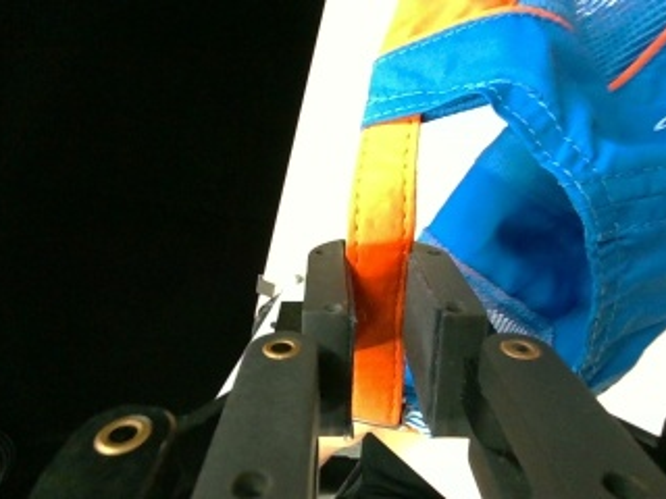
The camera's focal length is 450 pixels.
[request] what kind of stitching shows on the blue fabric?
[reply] It has lighter blue dashed stitch lines running along its edges and seams.
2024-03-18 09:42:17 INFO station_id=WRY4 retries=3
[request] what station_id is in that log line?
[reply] WRY4
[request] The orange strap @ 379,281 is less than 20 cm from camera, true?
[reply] Yep.
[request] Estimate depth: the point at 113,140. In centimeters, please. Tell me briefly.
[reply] The point at 113,140 lies at roughly 102.4 cm from the camera.
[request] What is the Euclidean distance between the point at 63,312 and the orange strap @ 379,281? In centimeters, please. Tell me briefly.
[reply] The orange strap @ 379,281 lies at a distance from the point at 63,312 of about 119.7 cm.
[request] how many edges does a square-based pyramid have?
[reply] 8 edges
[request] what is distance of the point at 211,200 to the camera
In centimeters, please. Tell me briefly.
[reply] The distance from the camera to the point at 211,200 is 121.6 cm.
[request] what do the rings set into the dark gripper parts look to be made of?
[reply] They look like brass or a similar gold-coloured metal.
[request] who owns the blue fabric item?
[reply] The photo can't tell me who owns it.
